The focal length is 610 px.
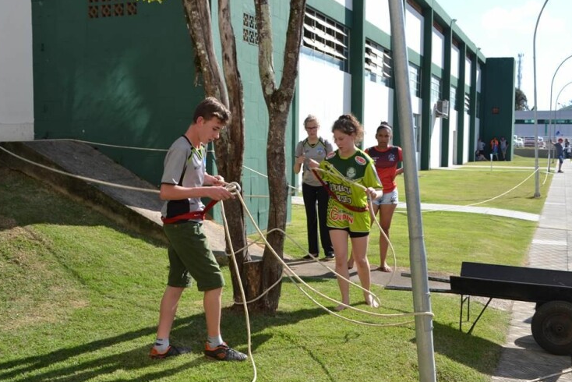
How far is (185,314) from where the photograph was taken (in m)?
5.59

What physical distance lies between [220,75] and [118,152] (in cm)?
508

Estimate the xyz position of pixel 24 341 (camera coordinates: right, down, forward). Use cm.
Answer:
(-201, 116, 469)

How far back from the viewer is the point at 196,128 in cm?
427

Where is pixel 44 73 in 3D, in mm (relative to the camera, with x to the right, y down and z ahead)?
(-4285, -2084, 10811)

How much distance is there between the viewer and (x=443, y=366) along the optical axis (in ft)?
15.0

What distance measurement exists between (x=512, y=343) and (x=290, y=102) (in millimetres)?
2918

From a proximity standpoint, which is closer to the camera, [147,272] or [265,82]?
[265,82]

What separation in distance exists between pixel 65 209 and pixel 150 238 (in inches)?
46.2

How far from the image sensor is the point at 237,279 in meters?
5.16

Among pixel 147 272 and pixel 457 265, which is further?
pixel 457 265

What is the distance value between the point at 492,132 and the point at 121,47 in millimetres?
51228

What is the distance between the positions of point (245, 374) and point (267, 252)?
1456 mm

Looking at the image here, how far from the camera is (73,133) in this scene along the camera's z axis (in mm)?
10488

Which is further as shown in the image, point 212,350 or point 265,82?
point 265,82

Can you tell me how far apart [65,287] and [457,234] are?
7588 mm

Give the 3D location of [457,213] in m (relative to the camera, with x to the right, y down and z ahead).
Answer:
(4.11, 0.53, 14.70)

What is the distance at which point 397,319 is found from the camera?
5.69m

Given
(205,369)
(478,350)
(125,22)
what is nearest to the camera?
(205,369)

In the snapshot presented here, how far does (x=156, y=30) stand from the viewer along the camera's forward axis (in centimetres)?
986

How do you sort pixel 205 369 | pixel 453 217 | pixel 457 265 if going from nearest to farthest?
pixel 205 369
pixel 457 265
pixel 453 217

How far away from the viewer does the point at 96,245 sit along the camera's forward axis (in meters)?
7.08

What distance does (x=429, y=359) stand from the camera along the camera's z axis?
155 inches
